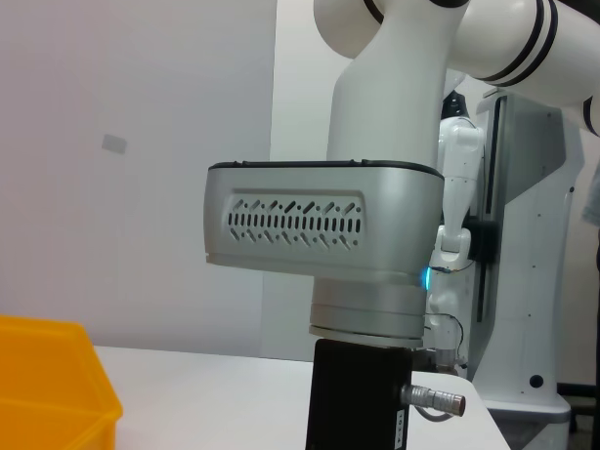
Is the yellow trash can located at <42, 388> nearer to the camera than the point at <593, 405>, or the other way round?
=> The yellow trash can located at <42, 388>
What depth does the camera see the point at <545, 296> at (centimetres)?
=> 192.5 centimetres
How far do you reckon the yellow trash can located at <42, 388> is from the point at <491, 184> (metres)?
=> 1.750 metres
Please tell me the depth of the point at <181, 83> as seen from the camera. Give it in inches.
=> 30.5 inches
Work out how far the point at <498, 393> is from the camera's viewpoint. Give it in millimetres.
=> 1965 millimetres
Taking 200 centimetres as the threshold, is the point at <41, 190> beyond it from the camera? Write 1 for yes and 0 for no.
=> 0
